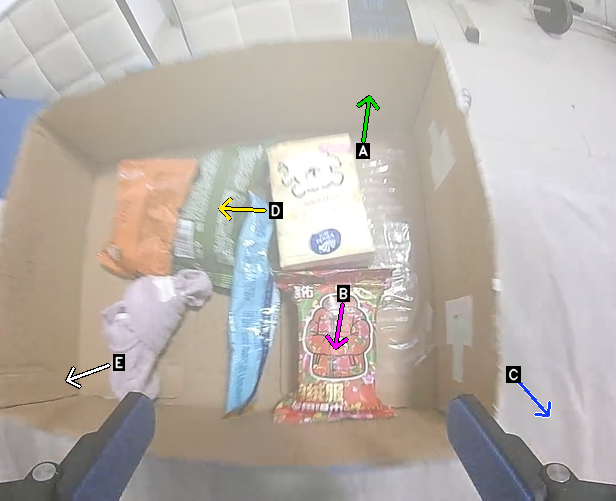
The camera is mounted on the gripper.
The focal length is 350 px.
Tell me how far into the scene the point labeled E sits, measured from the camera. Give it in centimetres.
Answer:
25.2
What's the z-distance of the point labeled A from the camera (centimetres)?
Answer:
26.6
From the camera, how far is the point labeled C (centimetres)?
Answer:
22.3
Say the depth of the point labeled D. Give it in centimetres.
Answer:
25.4
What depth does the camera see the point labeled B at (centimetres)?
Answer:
23.8
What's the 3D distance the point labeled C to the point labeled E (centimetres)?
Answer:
42.3
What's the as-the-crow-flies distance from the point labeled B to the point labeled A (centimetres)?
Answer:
19.4
